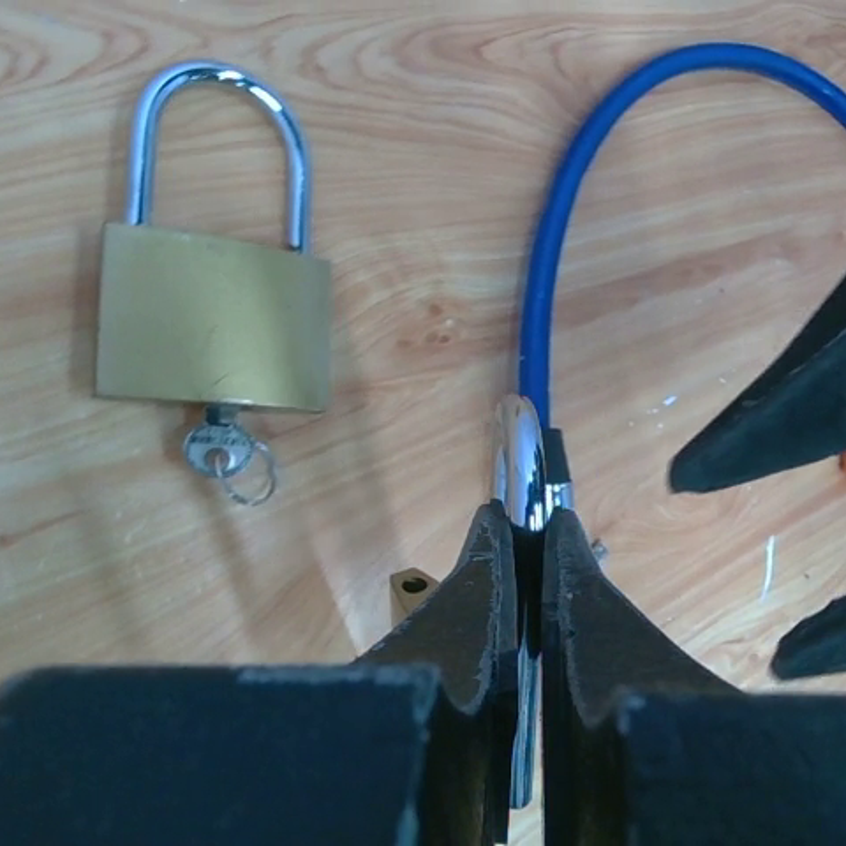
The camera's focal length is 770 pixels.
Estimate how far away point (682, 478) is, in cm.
19.4
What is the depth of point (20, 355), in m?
0.210
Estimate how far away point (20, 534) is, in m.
0.208
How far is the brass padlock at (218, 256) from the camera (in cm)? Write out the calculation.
Real span: about 13.1 cm
Endpoints: (208, 475), (227, 66)
Apparent span = sqrt((227 - 208)^2 + (475 - 66)^2) = 409 px
Depth = focal length * real span / apparent span = 770 * 13.1 / 409 = 24.7 cm
